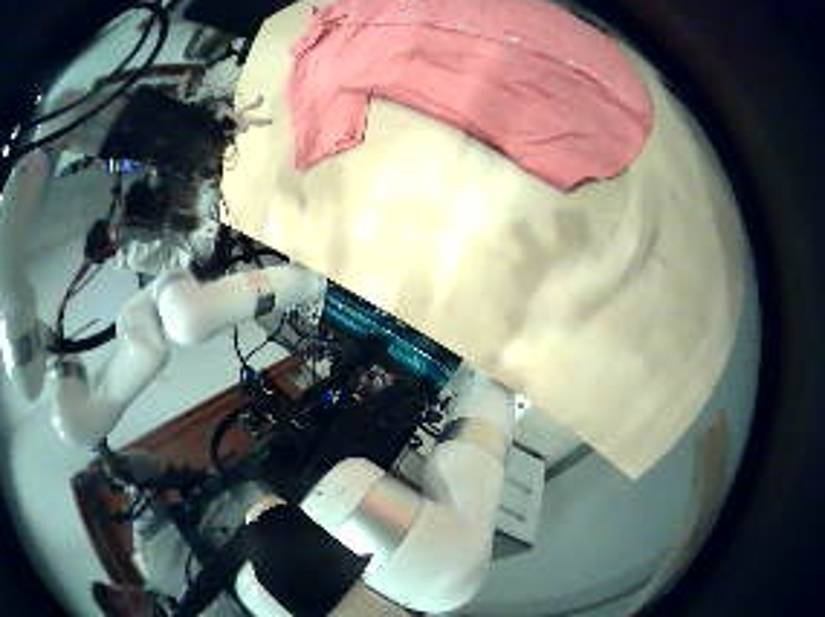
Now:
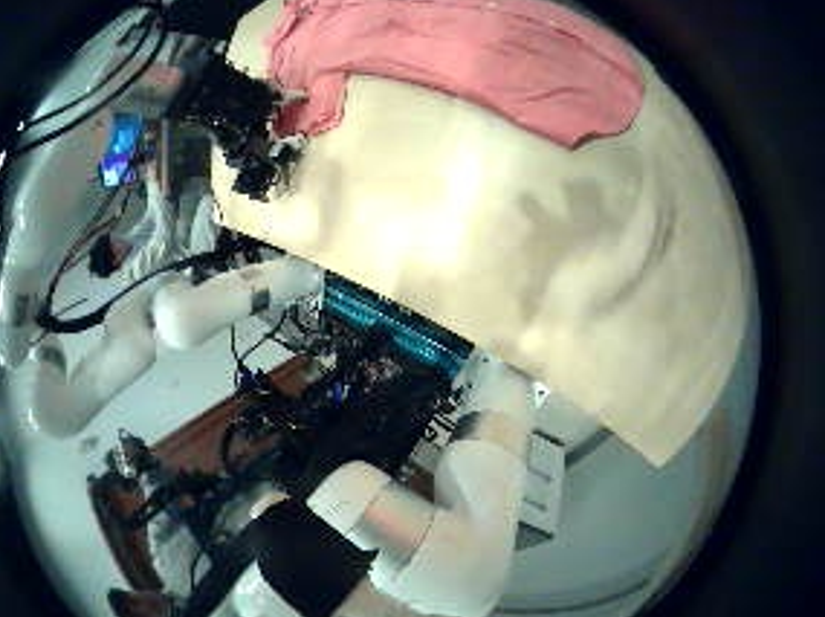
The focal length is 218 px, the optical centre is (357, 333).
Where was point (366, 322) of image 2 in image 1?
[362, 331]
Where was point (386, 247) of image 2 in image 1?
[389, 264]
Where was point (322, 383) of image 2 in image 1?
[321, 385]
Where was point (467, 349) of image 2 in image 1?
[455, 362]
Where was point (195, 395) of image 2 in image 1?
[182, 391]
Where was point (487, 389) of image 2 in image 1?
[472, 398]
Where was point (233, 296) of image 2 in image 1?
[239, 298]
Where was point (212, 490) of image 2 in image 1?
[200, 487]
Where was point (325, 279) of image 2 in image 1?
[326, 287]
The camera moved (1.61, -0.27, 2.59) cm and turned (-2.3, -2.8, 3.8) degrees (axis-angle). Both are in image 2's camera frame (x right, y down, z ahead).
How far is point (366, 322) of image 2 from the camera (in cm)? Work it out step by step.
In image 1: (362, 331)
Lens distortion: small
Corrected for the turn = (362, 331) rotated by (2.3, 2.8, -3.8) degrees = (372, 322)
Disparity in x = 372 − 366 = 6 px, too small to triangulate
Depth ≈ 44.9 cm
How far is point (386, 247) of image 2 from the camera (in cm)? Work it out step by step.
In image 1: (389, 264)
Lens distortion: small
Corrected for the turn = (389, 264) rotated by (2.3, 2.8, -3.8) degrees = (395, 251)
Disparity in x = 395 − 386 = 9 px, too small to triangulate
Depth ≈ 29.3 cm
